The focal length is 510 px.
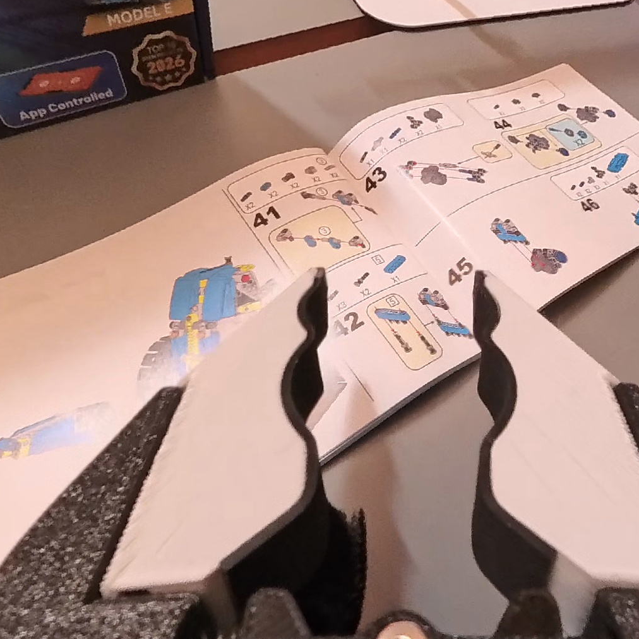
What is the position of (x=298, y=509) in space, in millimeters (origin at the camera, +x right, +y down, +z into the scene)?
(-2, 26, 71)

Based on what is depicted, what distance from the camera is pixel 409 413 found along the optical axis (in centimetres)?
18.9

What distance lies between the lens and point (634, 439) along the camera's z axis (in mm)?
73

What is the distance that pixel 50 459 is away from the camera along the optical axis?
0.598 feet

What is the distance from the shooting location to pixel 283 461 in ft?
0.259

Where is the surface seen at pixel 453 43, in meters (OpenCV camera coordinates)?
(0.086, -0.173, 0.311)

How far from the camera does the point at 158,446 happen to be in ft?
0.279

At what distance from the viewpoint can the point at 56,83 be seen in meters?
0.247

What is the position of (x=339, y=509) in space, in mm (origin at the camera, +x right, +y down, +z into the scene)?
(8, 65, 173)

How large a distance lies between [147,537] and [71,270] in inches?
6.73

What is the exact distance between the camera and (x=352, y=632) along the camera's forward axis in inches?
6.08

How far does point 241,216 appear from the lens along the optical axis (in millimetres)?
223

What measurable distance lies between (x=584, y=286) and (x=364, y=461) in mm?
131

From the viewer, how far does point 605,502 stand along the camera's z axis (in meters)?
0.065
